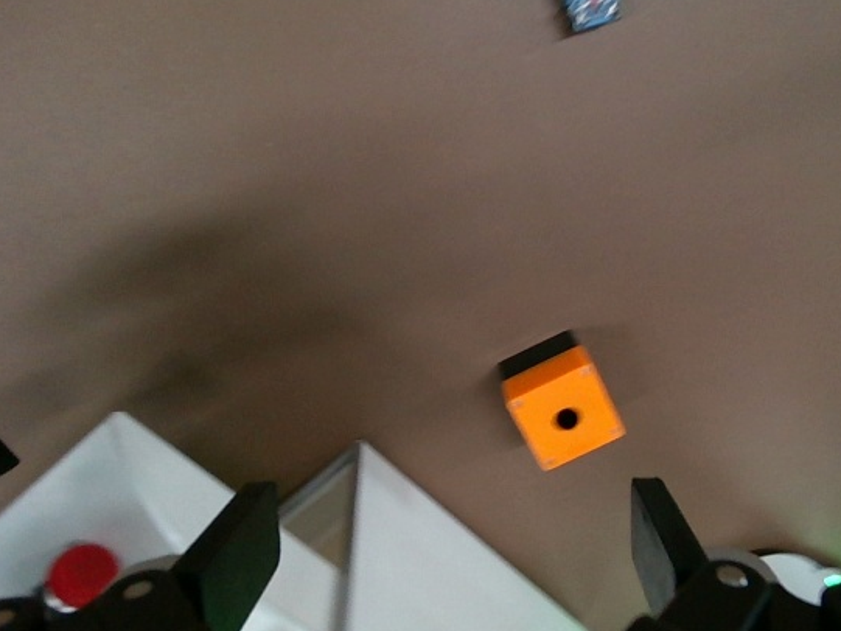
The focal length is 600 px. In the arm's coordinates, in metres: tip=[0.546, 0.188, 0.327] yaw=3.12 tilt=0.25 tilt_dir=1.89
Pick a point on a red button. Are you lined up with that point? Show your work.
Red button: at (84, 574)
Where the gripper would land: (440, 203)
Gap right in the image ≈ -0.218 m
Gap up in the image ≈ -0.173 m
Image right, in the arm's axes = (cos(yaw), sin(yaw)) = (cos(3.12), sin(3.12)) = (-1.000, 0.022)
Image up, in the arm's axes = (-sin(yaw), cos(yaw)) = (-0.022, -1.000)
Move = gap right × image right + gap up × image up = -0.218 × (-1.000, 0.022) + (-0.173) × (-0.022, -1.000) = (0.222, 0.168) m
New position = tip + move = (0.546, 0.188) + (0.222, 0.168) = (0.768, 0.356) m
Length of the move = √(0.222² + 0.168²) = 0.278 m
Lined up (within 0.02 m)? 0.278 ≥ 0.02, so no
